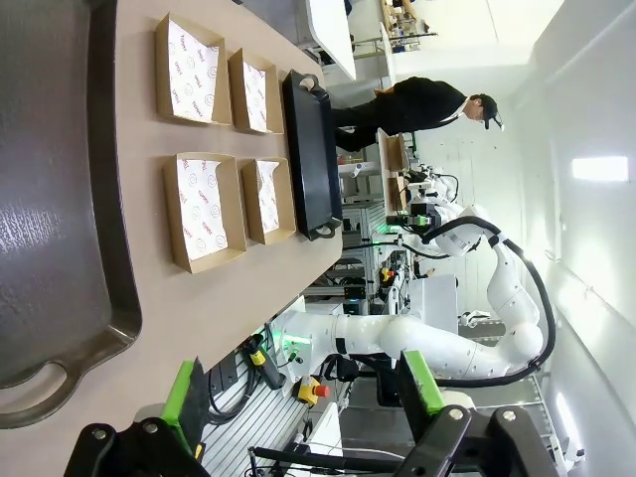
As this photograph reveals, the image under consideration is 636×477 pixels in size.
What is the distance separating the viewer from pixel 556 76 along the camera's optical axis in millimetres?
2952

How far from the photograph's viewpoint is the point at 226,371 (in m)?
0.729

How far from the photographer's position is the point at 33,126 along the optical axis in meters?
0.234

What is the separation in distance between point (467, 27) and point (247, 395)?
483.2cm

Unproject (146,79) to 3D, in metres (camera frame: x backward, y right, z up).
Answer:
(-0.375, -0.200, 0.201)

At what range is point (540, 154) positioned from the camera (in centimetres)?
378.0

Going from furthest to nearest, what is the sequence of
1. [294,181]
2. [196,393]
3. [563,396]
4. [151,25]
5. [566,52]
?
[563,396], [566,52], [294,181], [151,25], [196,393]

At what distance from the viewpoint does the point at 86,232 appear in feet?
0.979

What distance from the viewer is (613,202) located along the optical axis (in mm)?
2198

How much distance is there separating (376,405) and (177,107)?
470.1 cm

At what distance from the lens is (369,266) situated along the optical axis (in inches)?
99.62

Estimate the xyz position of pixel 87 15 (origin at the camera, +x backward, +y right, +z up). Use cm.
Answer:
(-27.1, -23.6, 24.3)

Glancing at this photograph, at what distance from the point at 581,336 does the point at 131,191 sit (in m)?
3.802

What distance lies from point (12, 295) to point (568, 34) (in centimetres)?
406.2

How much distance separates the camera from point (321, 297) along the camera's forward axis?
112.13 inches

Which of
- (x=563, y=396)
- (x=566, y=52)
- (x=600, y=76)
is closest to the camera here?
(x=600, y=76)

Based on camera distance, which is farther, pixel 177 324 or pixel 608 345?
pixel 608 345

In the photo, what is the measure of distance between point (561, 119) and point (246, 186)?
3.931 meters

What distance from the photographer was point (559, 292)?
3.369 meters

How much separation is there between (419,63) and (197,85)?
14.617ft

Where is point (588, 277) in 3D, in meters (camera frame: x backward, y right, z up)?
(-2.694, 2.621, -0.303)

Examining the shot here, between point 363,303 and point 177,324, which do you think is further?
point 363,303

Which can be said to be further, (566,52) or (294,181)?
(566,52)
